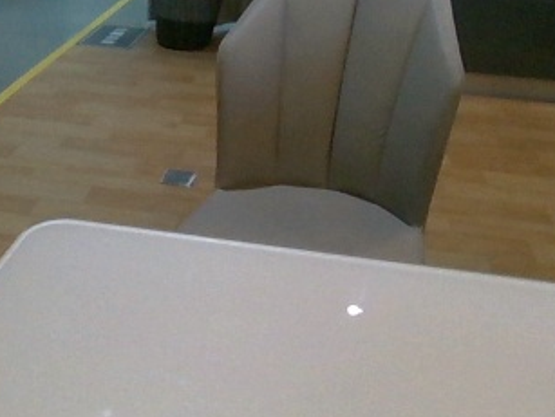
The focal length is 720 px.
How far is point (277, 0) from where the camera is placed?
3.704 ft

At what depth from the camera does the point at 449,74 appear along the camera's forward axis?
1.081 meters

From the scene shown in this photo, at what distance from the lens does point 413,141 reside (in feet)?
3.735

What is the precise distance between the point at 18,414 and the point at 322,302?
316mm

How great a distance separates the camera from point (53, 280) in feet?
2.393

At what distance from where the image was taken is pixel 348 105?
117.9cm

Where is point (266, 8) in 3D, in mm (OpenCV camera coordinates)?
(-19, -308, 1126)

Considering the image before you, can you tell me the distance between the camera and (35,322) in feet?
2.191

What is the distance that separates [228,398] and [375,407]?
12.1cm

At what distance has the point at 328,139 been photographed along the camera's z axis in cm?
121.2

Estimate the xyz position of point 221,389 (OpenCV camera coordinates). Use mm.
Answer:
(-48, 154, 607)

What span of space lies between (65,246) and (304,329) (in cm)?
28.9

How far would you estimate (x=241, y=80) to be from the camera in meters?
1.154

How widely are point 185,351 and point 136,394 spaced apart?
0.231 feet

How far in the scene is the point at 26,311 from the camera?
68.0cm

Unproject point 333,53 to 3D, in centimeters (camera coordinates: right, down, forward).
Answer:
(8.5, -24.3, 115.5)
